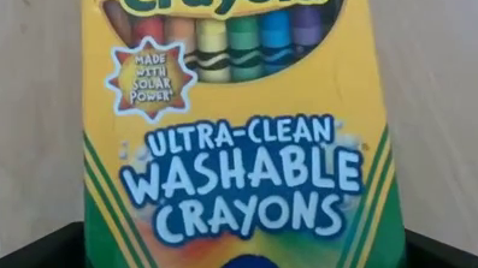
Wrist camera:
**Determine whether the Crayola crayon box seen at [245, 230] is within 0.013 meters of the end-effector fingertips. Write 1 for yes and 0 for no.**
0

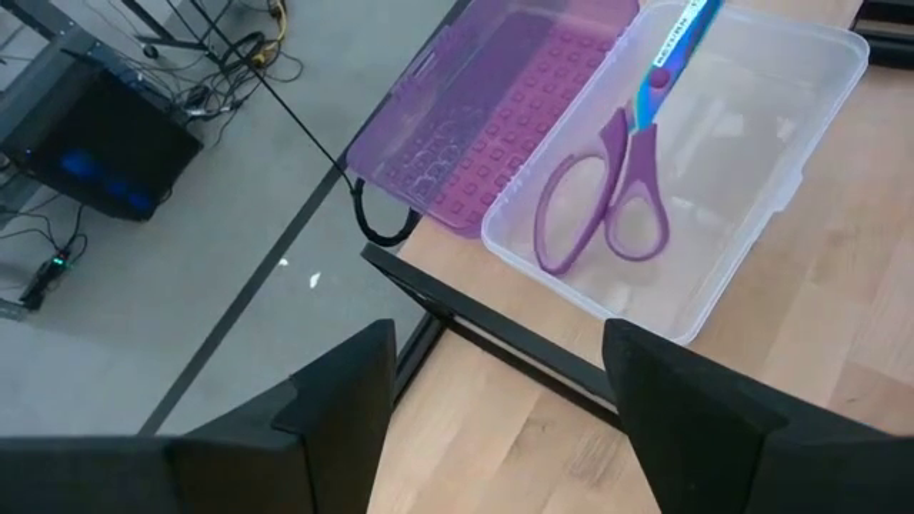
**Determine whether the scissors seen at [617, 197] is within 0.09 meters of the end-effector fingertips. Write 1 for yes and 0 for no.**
0

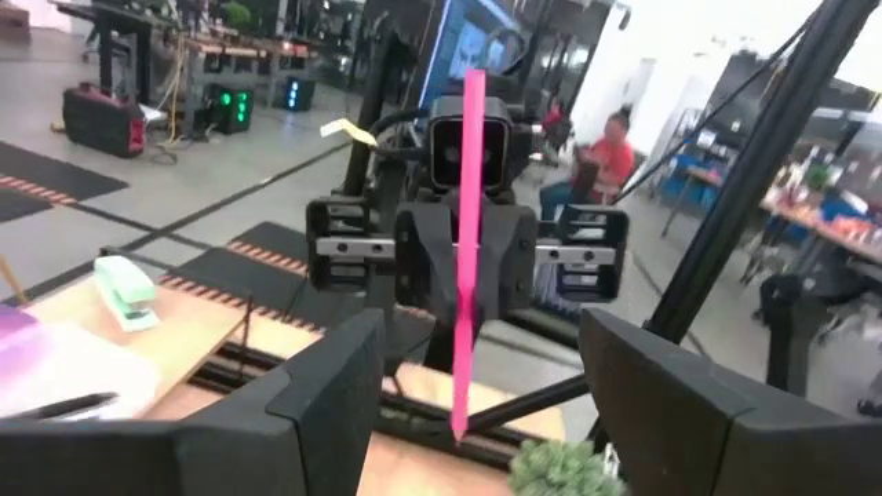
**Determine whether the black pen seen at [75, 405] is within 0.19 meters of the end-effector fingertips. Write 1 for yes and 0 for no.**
0

